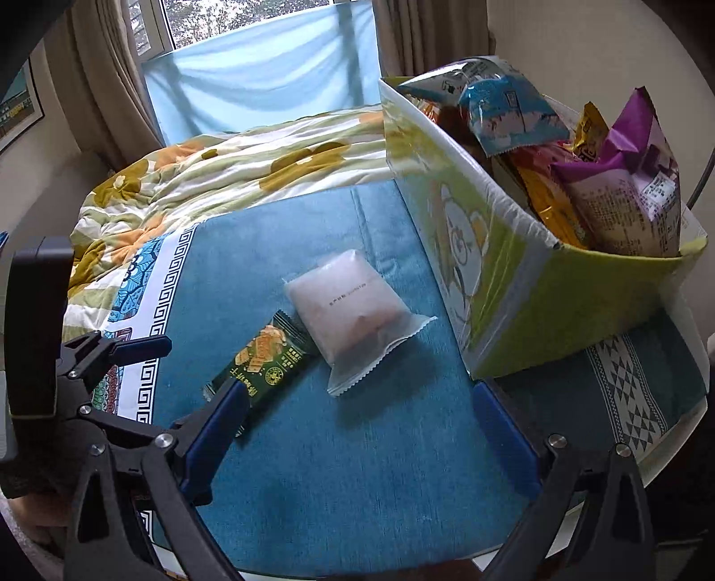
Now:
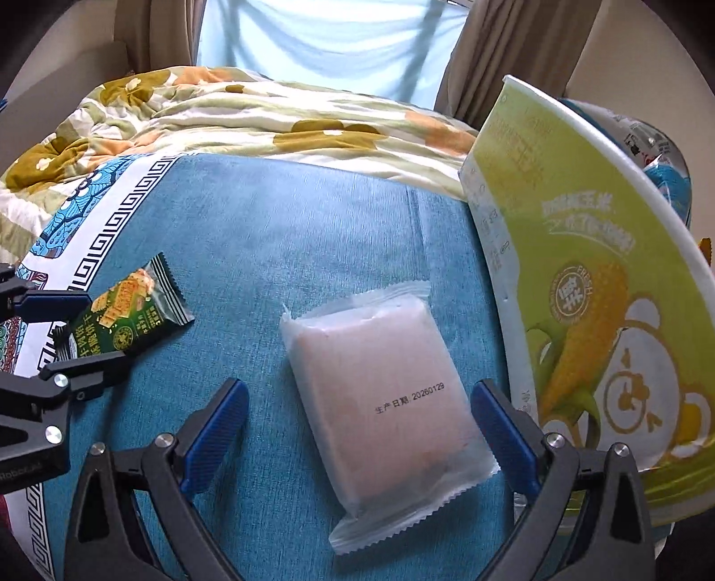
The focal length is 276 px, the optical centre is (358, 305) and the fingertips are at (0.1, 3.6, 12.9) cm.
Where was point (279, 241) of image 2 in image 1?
[279, 253]
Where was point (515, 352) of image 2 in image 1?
[431, 260]
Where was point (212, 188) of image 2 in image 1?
[228, 238]
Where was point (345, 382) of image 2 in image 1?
[315, 298]
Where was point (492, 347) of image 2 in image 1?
[423, 264]
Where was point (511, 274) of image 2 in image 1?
[418, 213]
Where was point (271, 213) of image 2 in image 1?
[270, 238]
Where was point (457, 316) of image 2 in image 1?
[396, 254]
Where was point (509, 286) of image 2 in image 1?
[419, 221]
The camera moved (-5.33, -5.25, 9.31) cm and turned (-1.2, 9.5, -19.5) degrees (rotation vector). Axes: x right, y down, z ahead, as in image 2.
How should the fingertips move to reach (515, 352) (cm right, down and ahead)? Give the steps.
Same point in image 1: (431, 260)
Lens distortion: too large to triangulate
Estimated depth ≈ 13.6 cm
Right of the camera ≈ 8.9 cm
Down from the camera ≈ 2.6 cm
From the fingertips = (right, down, depth) − fingertips = (8.9, 2.6, 13.6) − (0.1, 3.6, 12.9) = (8.8, -1.0, 0.7) cm
Between the fingers? no
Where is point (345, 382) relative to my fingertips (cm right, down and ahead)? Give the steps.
Same point in image 1: (315, 298)
Lens distortion: small
Without the rotation = (315, 298) rotated by (1.2, -9.5, 19.5) degrees = (273, 269)
Parallax in y = 269 − 382 = -113 px
Pixels from centre = 269 − 305 = -36 px
Depth = (focal length × move down − pixels from centre × move ahead) / parallax = (276 × (-5.25) − (-36) × 9.31) / (-113) = (-1449 − (-335.16)) / (-113) = -1113.84 / (-113) = 9.9 cm
Right of the camera = (x − centre x) × depth / focal length = (345 − 358) × 9.9 / 276 = -0.5 cm
Down from the camera = (y − centre y) × depth / focal length = (382 − 305) × 9.9 / 276 = 2.8 cm
From the fingertips = (right, down, depth) − fingertips = (-0.5, 2.8, 9.9) − (0.1, 3.6, 12.9) = (-0.6, -0.8, -3.0) cm
Between the fingers? maybe
